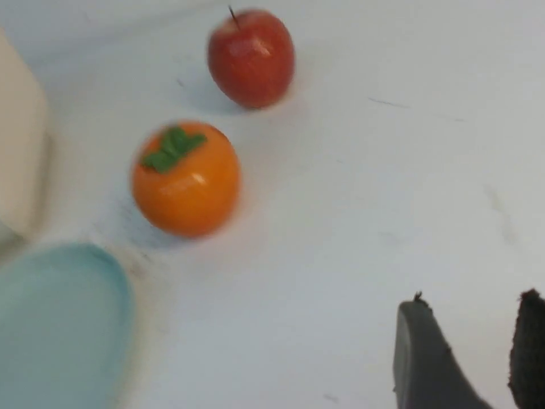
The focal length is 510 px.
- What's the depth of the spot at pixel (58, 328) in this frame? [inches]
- Somewhere near 14.4 in.
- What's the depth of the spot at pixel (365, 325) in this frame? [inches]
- Somewhere near 11.0 in.
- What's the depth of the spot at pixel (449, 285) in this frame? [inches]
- Somewhere near 11.1 in.
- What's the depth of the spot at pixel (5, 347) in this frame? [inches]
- Somewhere near 14.5 in.
